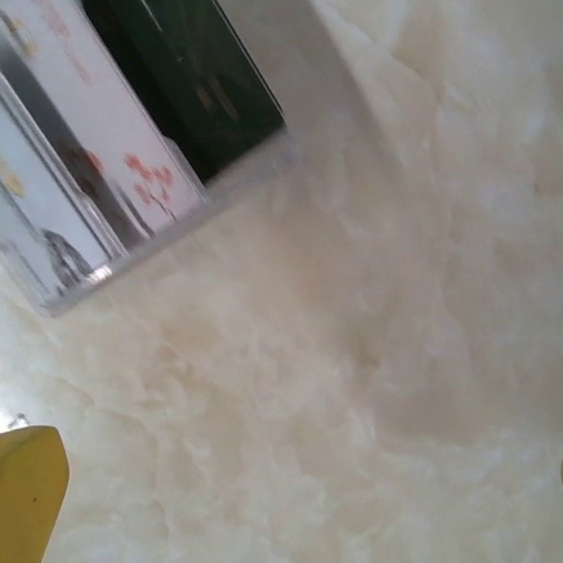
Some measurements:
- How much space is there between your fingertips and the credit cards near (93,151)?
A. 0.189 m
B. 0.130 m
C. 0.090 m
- B
